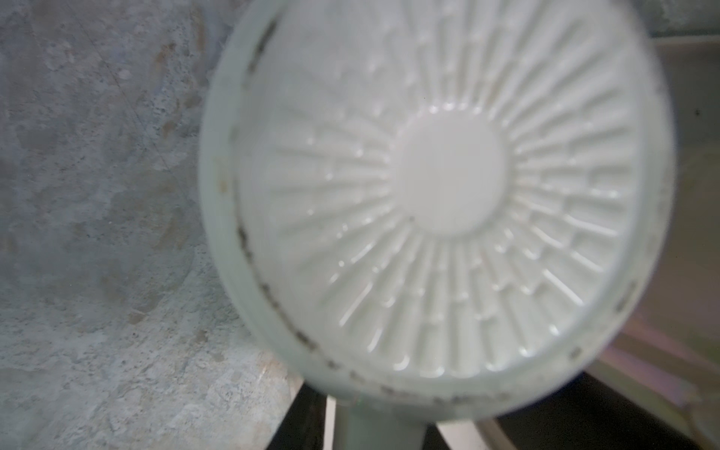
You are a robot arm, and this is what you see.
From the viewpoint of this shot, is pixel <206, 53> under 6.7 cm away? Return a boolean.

False

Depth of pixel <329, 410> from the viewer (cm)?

8.0 cm.

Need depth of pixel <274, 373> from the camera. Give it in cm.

13.3 cm.

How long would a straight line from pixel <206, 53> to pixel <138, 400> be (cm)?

17.1 cm.

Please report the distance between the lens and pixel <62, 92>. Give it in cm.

12.4 cm.

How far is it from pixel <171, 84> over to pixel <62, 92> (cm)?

5.3 cm.

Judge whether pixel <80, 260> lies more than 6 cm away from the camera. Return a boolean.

True

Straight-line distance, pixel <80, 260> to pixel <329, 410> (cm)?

14.5 cm.

